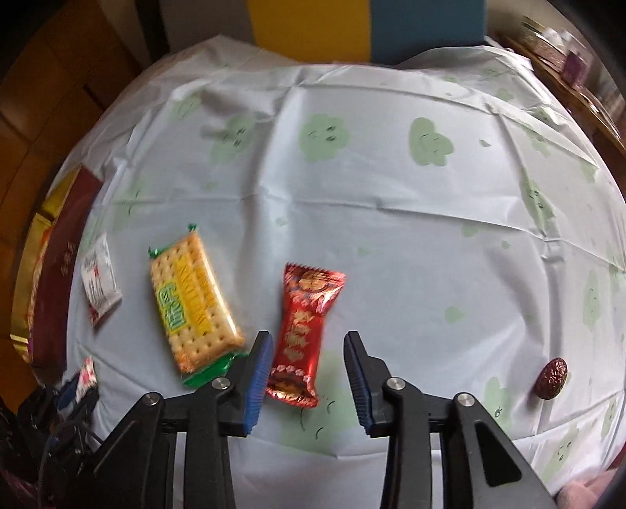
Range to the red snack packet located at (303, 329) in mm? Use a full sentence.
The camera's distance to the red snack packet located at (303, 329) comes out to 132mm.

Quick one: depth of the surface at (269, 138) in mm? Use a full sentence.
Seen from the camera, the surface at (269, 138) lies at a depth of 193mm.

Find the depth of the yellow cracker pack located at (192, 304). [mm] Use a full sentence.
The range from the camera to the yellow cracker pack located at (192, 304) is 140mm.

